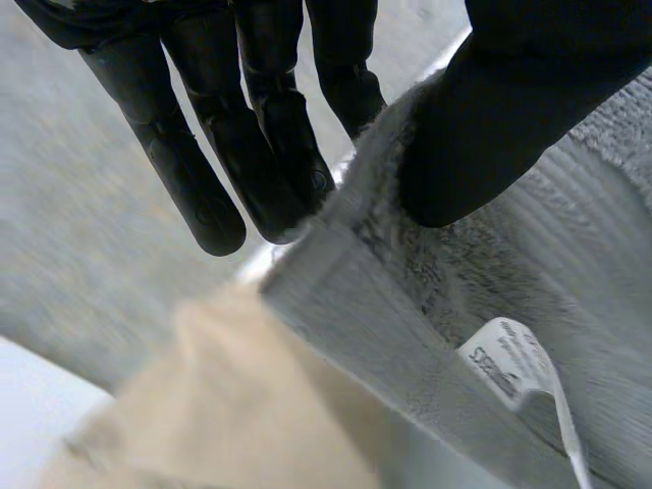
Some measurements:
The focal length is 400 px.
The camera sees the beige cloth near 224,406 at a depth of 22.1 centimeters.
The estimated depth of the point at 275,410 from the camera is 22.4 centimeters.
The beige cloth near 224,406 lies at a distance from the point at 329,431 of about 5.9 centimeters.
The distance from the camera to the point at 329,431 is 21.8 centimeters.
